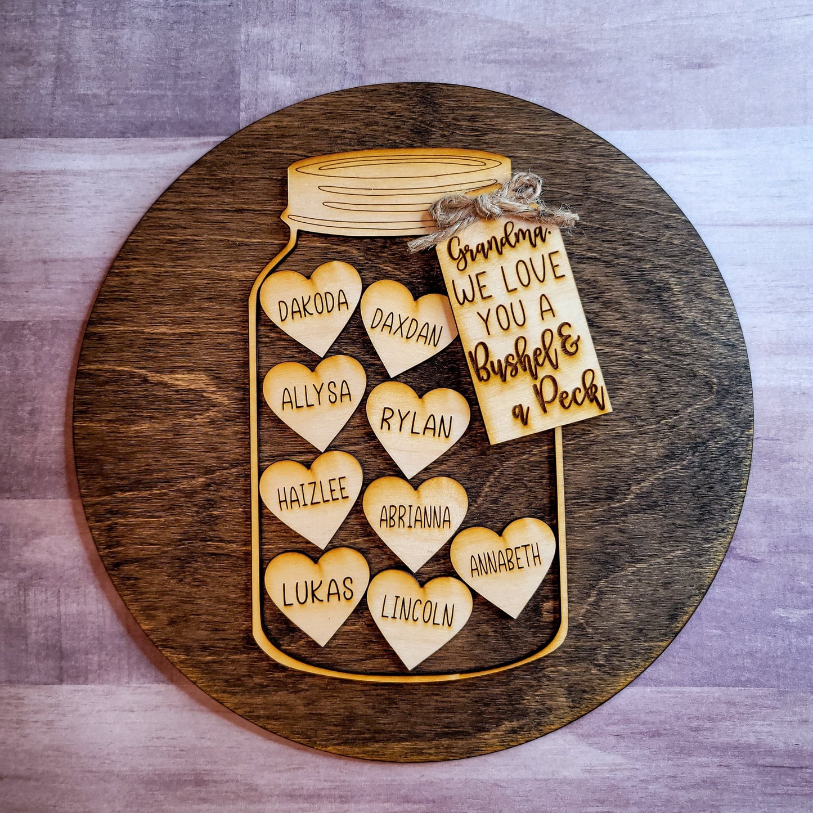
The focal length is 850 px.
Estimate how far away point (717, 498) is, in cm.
38.2
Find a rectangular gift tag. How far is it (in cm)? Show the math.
Location: (521, 328)
Opposite edges: (487, 220), (553, 425)
Apparent size = √((553 - 487)² + (425 - 220)²) = 215 px
Actual size ≈ 9.5 cm
Depth = focal length · actual size / apparent size = 850 · 9.5 / 215 = 37.6 cm
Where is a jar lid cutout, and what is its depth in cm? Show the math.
Location: (385, 188)
Opposite edges: (288, 204), (510, 168)
Apparent size = √((510 - 288)² + (204 - 168)²) = 225 px
Actual size ≈ 10.0 cm
Depth = focal length · actual size / apparent size = 850 · 10.0 / 225 = 37.8 cm
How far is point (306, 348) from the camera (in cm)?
38.5
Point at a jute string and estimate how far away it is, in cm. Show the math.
Location: (493, 208)
Opposite edges: (407, 244), (574, 211)
Apparent size = √((574 - 407)² + (244 - 211)²) = 170 px
Actual size ≈ 7.5 cm
Depth = focal length · actual size / apparent size = 850 · 7.5 / 170 = 37.5 cm
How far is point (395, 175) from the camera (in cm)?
38.0
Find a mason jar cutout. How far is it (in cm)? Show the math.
Location: (367, 242)
Opposite edges: (358, 153), (427, 681)
Apparent size = √((427 - 358)² + (681 - 153)²) = 532 px
Actual size ≈ 23.8 cm
Depth = focal length · actual size / apparent size = 850 · 23.8 / 532 = 38.0 cm
